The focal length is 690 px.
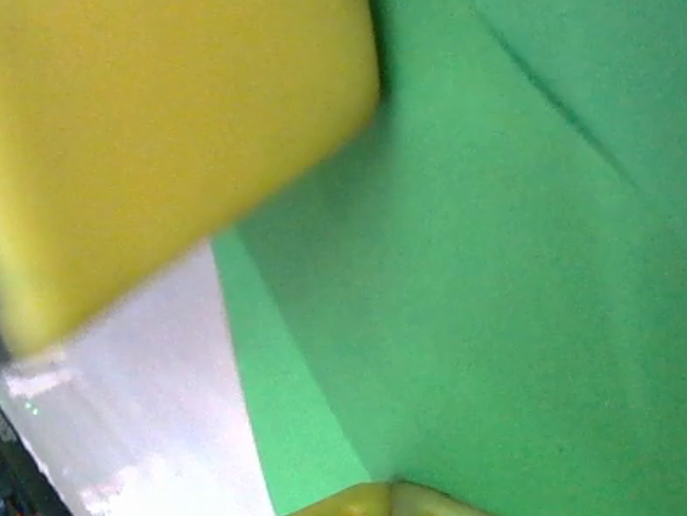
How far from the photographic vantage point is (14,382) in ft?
1.005

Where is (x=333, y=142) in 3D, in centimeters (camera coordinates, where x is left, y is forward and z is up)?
(0.1, 6.4, 1.1)

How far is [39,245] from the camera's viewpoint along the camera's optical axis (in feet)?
0.159

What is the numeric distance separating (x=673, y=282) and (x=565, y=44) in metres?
0.020

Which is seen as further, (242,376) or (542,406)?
(242,376)

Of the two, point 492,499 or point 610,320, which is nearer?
point 610,320

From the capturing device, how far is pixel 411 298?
7.7 cm

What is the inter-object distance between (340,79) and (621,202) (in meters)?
0.027

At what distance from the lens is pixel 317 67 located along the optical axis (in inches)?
2.36

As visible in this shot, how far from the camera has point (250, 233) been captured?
100mm

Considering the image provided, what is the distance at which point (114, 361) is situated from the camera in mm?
175

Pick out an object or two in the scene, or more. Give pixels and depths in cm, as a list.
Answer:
- green paper (619, 205): 5.3 cm

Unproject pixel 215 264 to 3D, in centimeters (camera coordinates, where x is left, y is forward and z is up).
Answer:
(2.0, 11.1, -0.1)

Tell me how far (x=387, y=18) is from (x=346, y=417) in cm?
5.5

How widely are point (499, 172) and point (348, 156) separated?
0.021 m

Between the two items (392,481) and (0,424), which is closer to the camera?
(392,481)

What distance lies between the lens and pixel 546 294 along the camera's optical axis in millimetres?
62

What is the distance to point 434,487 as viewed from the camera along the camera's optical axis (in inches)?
3.38
